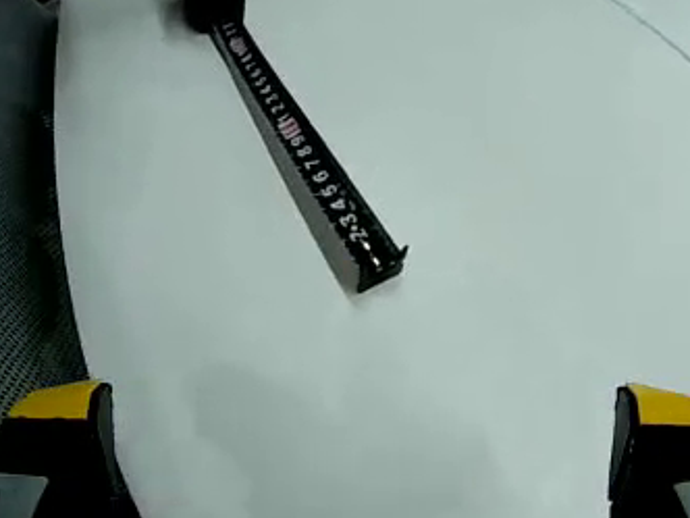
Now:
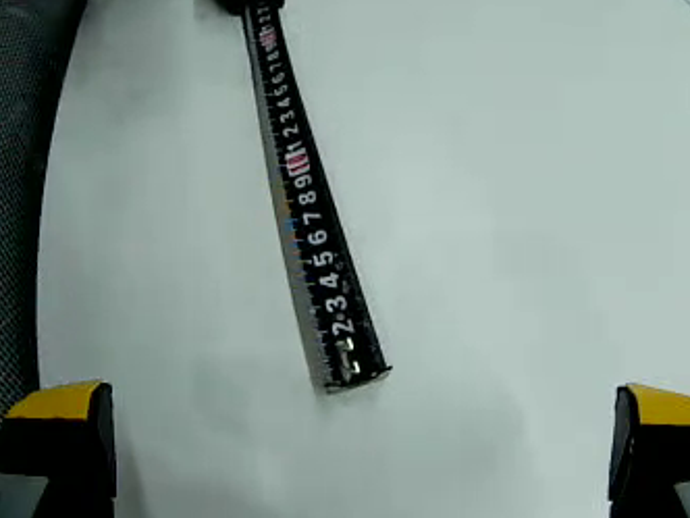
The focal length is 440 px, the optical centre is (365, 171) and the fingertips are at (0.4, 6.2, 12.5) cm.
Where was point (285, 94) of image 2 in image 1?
[266, 85]
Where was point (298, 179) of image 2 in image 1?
[302, 162]
